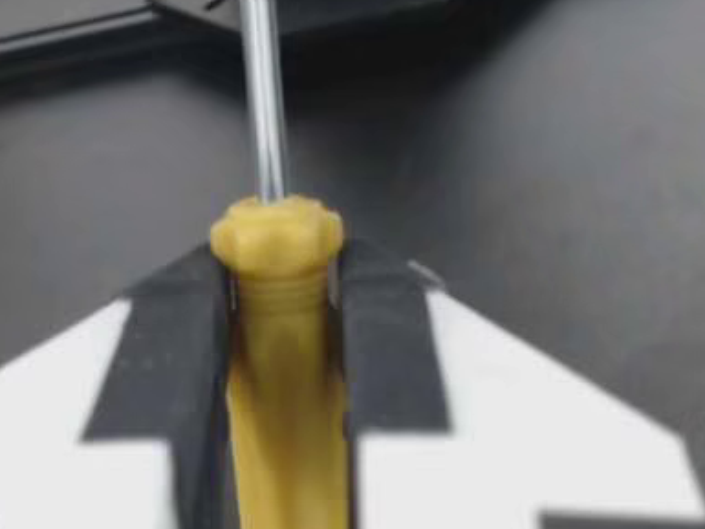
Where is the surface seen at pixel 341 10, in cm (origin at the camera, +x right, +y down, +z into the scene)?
(-0.5, -11.6, 53.3)

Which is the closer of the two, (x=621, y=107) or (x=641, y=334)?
(x=641, y=334)

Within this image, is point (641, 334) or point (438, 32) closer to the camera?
point (641, 334)

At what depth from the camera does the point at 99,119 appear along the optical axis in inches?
21.46

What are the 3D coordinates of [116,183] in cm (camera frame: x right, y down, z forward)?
(-10.3, -3.5, 50.3)

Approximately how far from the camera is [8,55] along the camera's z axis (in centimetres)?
57.7

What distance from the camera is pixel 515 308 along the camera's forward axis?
16.11 inches

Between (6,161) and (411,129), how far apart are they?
0.618ft

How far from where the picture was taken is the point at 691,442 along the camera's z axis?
14.10 inches

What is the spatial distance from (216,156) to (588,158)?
0.156 metres

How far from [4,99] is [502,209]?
0.880 ft

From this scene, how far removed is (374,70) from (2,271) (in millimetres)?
190

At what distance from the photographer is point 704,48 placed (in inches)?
19.92

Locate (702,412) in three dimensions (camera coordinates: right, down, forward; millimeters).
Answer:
(107, 46, 365)

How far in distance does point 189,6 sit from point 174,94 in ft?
0.143

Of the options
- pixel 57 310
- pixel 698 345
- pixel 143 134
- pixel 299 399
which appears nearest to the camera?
pixel 299 399

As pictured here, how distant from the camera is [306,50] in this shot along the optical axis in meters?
0.558

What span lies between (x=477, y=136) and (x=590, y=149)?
0.047 metres

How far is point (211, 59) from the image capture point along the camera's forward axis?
566 millimetres

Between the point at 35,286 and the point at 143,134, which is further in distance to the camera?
the point at 143,134

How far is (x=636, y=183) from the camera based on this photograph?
17.66 inches

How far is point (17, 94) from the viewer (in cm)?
57.5

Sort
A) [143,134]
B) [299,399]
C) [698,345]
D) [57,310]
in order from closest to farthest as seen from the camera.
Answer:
[299,399]
[698,345]
[57,310]
[143,134]
